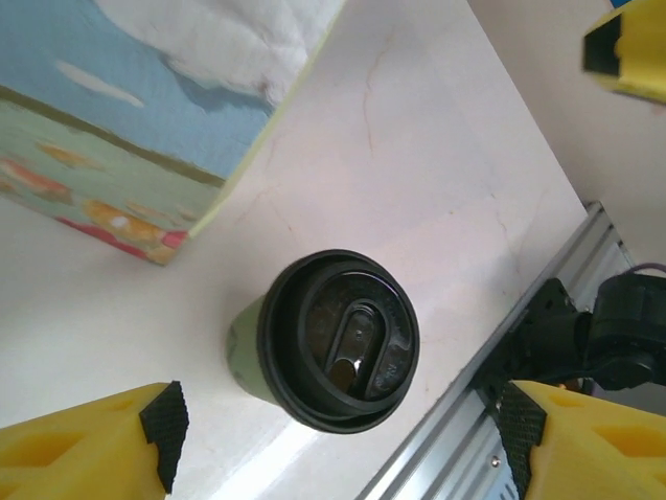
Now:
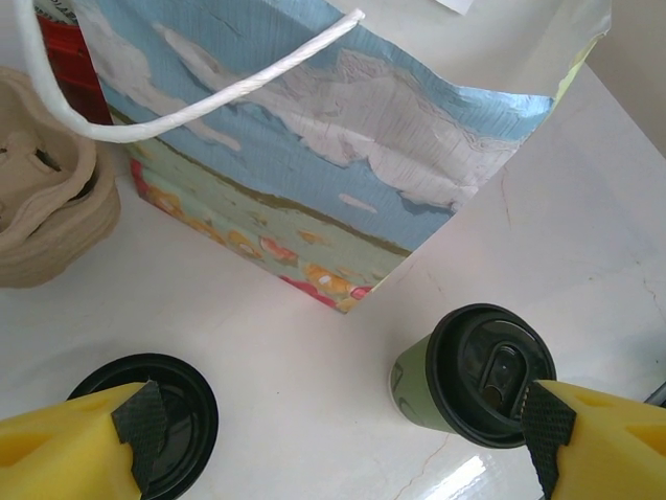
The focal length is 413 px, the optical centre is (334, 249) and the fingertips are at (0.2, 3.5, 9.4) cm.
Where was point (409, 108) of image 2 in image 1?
out of view
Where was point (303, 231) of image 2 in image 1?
[46, 145]
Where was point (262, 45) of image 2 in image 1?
out of view
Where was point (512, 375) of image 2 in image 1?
[369, 341]
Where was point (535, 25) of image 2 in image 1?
out of view
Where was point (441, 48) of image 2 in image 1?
out of view
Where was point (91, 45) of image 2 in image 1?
out of view
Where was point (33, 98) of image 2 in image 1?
out of view
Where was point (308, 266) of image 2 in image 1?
[89, 203]
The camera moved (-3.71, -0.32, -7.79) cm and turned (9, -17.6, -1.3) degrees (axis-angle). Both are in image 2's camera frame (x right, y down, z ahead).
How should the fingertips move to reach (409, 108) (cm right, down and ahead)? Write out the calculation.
Same point in image 1: out of view, so can't triangulate
Depth by eye ≈ 14.2 cm
Right of the camera = (x - centre x) * depth / focal length = (409 - 334) * 14.2 / 413 = 2.6 cm
Down from the camera = (y - centre y) * depth / focal length = (108 - 249) * 14.2 / 413 = -4.8 cm
Offset = (right, down, depth) - fingertips = (2.6, -4.8, 14.2) - (0.2, 3.5, 9.4) = (2.4, -8.3, 4.8) cm
Would the fingertips close on that exact spot? no
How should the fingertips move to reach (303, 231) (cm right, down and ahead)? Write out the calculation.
Same point in image 1: (46, 145)
Lens distortion: small
Corrected for the turn = (46, 145) rotated by (-9, 17.6, 1.3) degrees = (211, 218)
Disparity in x = 211 - 303 = -92 px
Pixels from centre = 211 - 334 = -123 px
Depth = (focal length * move right - pixels from centre * move ahead) / disparity = (413 * (-3.71) - (-123) * (-7.79)) / (-92) = (-1532.23 - 958.17) / (-92) = -2490.4 / (-92) = 27.1 cm
Right of the camera = (x - centre x) * depth / focal length = (303 - 334) * 27.1 / 413 = -2.0 cm
Down from the camera = (y - centre y) * depth / focal length = (231 - 249) * 27.1 / 413 = -1.2 cm
Offset = (right, down, depth) - fingertips = (-2.0, -1.2, 27.1) - (0.2, 3.5, 9.4) = (-2.2, -4.7, 17.7) cm
Would the fingertips close on that exact spot? no
